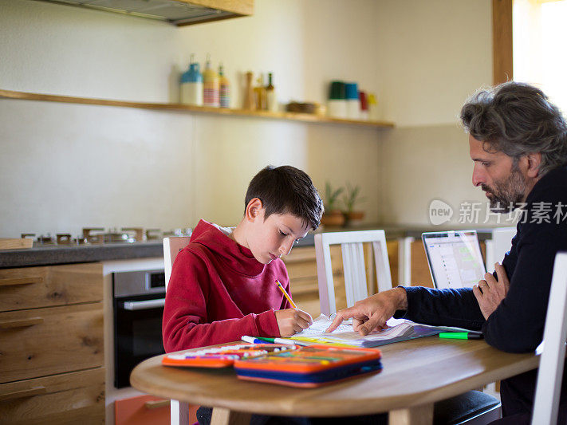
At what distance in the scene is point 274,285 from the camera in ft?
6.25

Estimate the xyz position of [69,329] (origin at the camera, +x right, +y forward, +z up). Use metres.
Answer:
(-0.79, 2.51, -0.43)

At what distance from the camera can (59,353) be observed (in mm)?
2487

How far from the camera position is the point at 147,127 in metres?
3.38

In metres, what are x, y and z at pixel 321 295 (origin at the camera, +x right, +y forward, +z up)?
(0.12, 2.11, -0.26)

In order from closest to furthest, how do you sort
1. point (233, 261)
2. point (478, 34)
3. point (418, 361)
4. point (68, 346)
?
point (418, 361) → point (233, 261) → point (68, 346) → point (478, 34)

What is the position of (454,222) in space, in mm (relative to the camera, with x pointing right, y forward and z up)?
(1078, 4260, -60)

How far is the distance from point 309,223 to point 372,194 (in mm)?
2927

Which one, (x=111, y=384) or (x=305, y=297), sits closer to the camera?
(x=111, y=384)

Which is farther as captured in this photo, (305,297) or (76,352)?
(305,297)

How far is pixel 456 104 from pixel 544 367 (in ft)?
10.7

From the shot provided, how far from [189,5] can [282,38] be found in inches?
41.8

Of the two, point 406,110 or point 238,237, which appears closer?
point 238,237

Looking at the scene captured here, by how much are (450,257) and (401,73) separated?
2.68 metres

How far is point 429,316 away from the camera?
163 cm

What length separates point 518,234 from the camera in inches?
61.0

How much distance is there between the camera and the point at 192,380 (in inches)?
44.6

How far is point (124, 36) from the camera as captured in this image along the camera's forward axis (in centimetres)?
328

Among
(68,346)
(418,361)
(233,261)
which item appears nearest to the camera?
(418,361)

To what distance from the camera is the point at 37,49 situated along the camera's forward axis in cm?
299

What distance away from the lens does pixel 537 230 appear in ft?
4.48

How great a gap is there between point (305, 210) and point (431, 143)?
2.81m

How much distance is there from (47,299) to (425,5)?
10.0 ft
